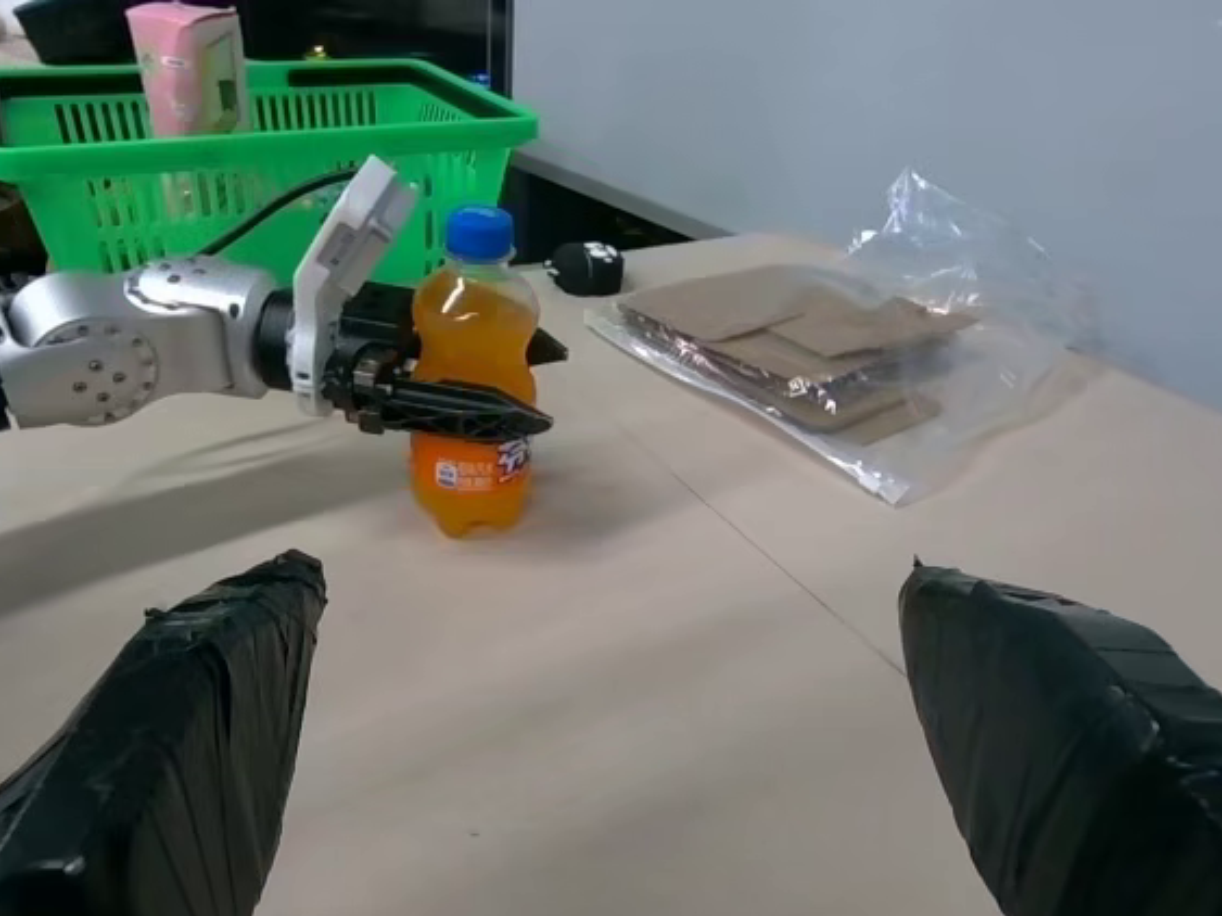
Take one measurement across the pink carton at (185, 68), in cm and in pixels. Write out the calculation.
True size ≈ 7.4 cm
Edges: (141, 73), (242, 63)
Apparent size = sqrt((242 - 141)^2 + (73 - 63)^2) = 101 px
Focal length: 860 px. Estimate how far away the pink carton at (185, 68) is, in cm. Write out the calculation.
Depth = focal length * true size / apparent size = 860 * 7.4 / 101 = 63.0 cm
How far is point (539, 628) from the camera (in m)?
0.37
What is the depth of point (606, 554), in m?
0.41
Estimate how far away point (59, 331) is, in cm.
35.2
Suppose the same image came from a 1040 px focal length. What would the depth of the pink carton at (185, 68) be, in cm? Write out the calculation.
Depth = focal length * true size / apparent size = 1040 * 7.4 / 101 = 76.2 cm
